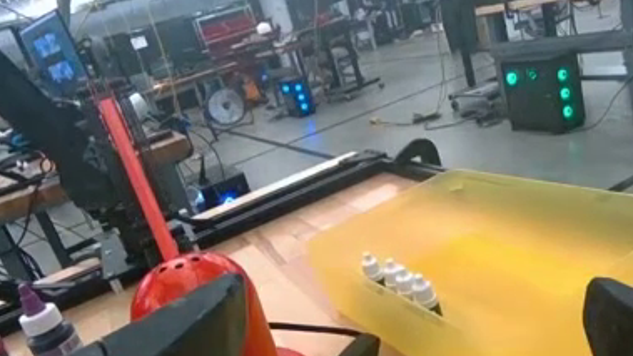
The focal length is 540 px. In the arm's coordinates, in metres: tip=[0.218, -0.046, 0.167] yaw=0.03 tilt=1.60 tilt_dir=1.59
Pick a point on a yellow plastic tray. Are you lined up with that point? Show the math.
Yellow plastic tray: at (508, 238)
Spot straight below the gripper: below the image
Error right in the image ≈ 0.080 m
Error up in the image ≈ 0.384 m
Image right, in the arm's axes = (cos(yaw), sin(yaw)) = (cos(0.03), sin(0.03)) = (1.000, 0.030)
Image up, in the arm's axes = (-sin(yaw), cos(yaw)) = (-0.030, 1.000)
Move = error right × image right + error up × image up = 0.080 × (1.000, 0.030) + 0.384 × (-0.030, 1.000) = (0.068, 0.386) m
Target = tip + move = (0.218, -0.046) + (0.068, 0.386) = (0.286, 0.340) m
Distance to move = √(0.068² + 0.386²) = 0.392 m
Lined up (within 0.02 m)? 0.392 ≥ 0.02, so no
